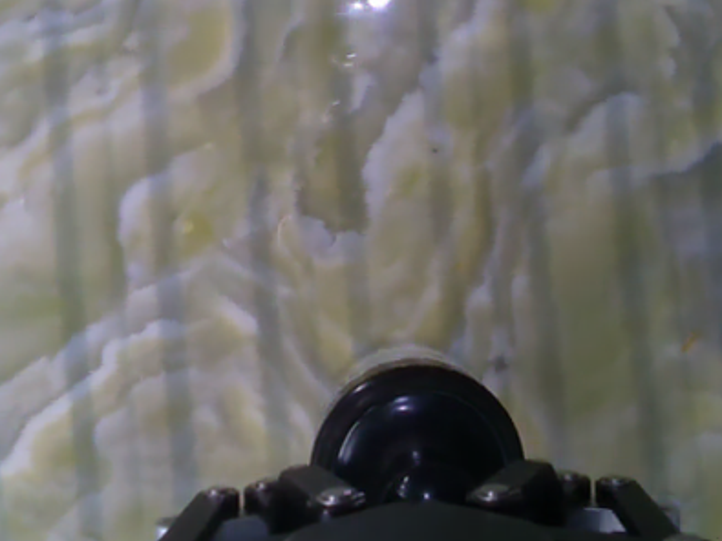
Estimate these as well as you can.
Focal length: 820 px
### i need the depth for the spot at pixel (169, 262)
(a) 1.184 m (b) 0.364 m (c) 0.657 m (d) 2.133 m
b

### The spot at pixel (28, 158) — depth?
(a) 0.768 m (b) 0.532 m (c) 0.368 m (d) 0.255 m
c

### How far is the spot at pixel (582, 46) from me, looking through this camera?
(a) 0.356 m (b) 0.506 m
a

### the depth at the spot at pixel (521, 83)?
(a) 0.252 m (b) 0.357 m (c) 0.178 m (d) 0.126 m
b

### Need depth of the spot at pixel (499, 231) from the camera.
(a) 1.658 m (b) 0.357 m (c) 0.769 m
b

